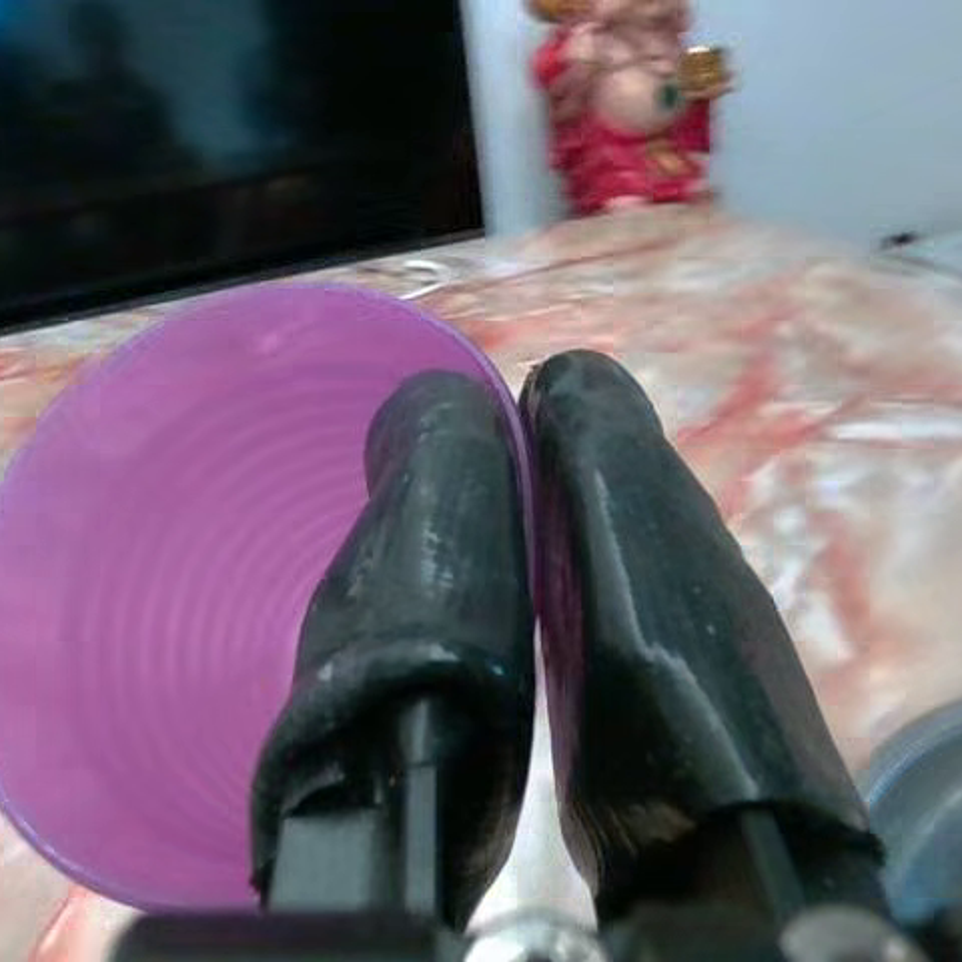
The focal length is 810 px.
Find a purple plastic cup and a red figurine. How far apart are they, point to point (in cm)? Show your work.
Purple plastic cup: pixel (171, 516), depth ≈ 12.2 cm
Red figurine: pixel (630, 95), depth ≈ 107.9 cm
Offset across the image ≈ 56.8 cm
Depth offset = 107.9 - 12.2 = 95.7 cm
Distance = √(offset across the image² + depth offset²) = √(56.8² + 95.7²) = 111.3 cm
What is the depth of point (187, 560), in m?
0.12
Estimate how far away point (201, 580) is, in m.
0.13
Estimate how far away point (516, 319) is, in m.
0.63
